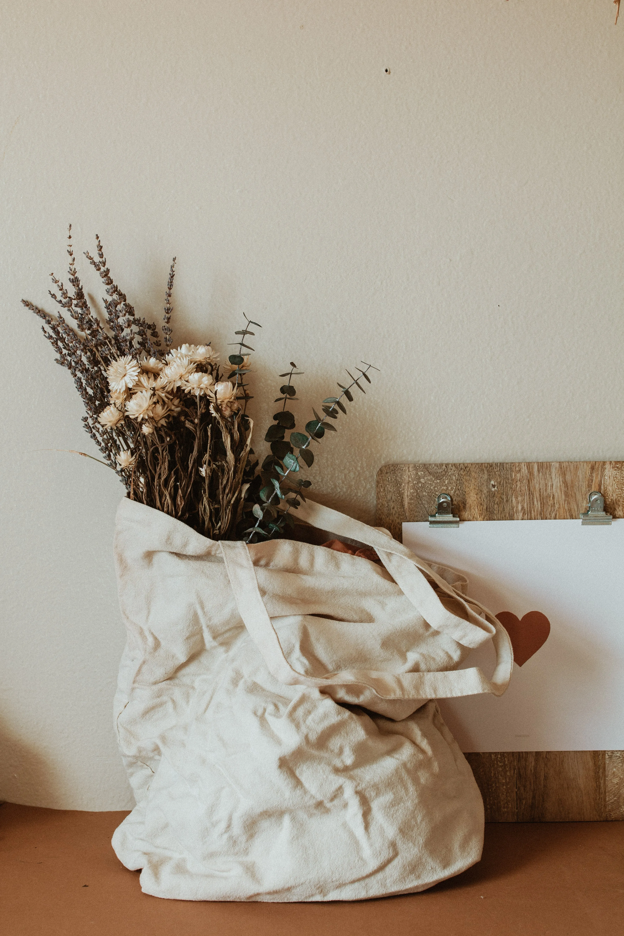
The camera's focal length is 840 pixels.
Q1. Do you know how wide the dried flower bouquet at pixel (182, 415) is? Tell me briefly.
A1. Around 18.5cm, I'd say.

Q2. Could a parallel gripper set to 70cm close around the canvas tote bag at pixel (292, 712)? Return a boolean.
A2. true

